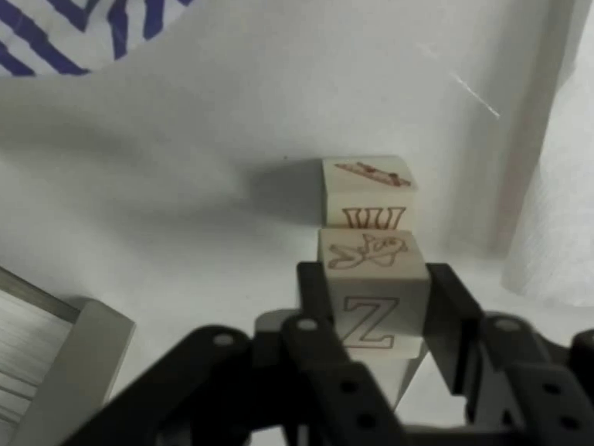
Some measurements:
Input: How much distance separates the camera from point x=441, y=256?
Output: It's roughly 232 millimeters from the lens.
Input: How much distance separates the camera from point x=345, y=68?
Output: It's roughly 196 millimeters from the lens.
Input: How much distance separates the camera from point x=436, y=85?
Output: It's roughly 199 millimeters from the lens.
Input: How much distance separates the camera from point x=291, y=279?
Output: It's roughly 236 millimeters from the lens.
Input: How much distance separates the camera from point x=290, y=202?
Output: It's roughly 219 millimeters from the lens.
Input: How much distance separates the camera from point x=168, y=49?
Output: It's roughly 191 millimeters from the lens.
